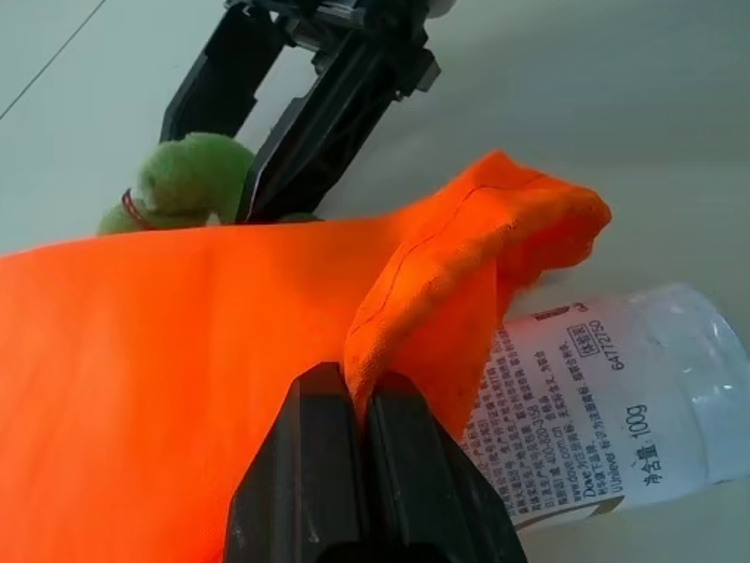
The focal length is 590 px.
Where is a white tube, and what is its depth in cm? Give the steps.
Location: (623, 417)
Opposite edges: (586, 301), (629, 508)
Apparent size = √((629 − 586)² + (508 − 301)²) = 211 px
Physical size ≈ 4.3 cm
Distance from the camera = focal length × physical size / apparent size = 590 × 4.3 / 211 = 12.0 cm
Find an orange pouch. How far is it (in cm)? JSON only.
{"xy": [160, 427], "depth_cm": 12.0}
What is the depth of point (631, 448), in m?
0.112
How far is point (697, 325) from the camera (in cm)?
11.6
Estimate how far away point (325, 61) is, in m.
0.189
